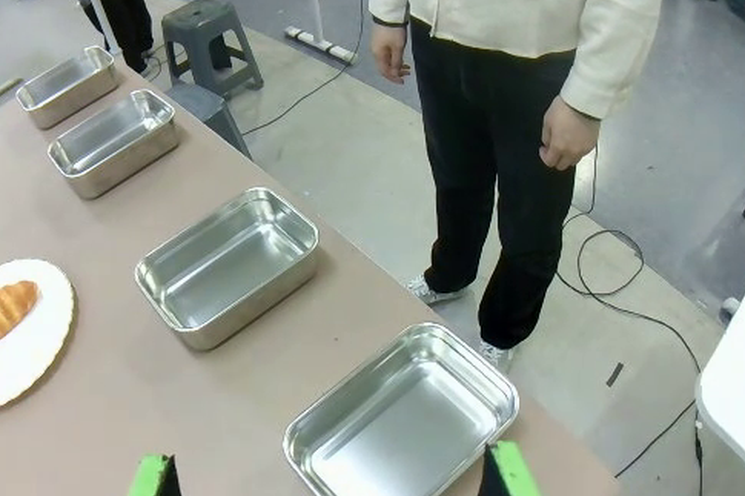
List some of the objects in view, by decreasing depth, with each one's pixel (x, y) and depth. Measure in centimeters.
- gray plastic stool: [209, 108], 160.5 cm
- rectangular metal tray: [56, 94], 93.8 cm
- rectangular metal tray: [123, 138], 81.1 cm
- rectangular metal tray: [215, 277], 62.8 cm

